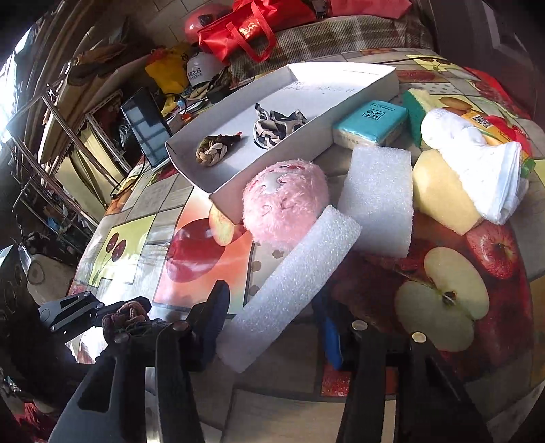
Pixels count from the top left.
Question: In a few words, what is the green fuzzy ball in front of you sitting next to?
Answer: The fuzzy ball is pink, not green; it's beside a white block.

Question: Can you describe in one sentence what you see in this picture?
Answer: A black gripper is over a table with a fruit-patterned cover, with a white foam strip between its fingers and a white box, a pink fuzzy ball, a teal packet and other small items nearby.

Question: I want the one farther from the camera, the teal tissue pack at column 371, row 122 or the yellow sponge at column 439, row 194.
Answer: the teal tissue pack

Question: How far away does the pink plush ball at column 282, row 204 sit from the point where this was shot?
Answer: 11.9 centimetres

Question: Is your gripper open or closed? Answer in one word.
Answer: Open

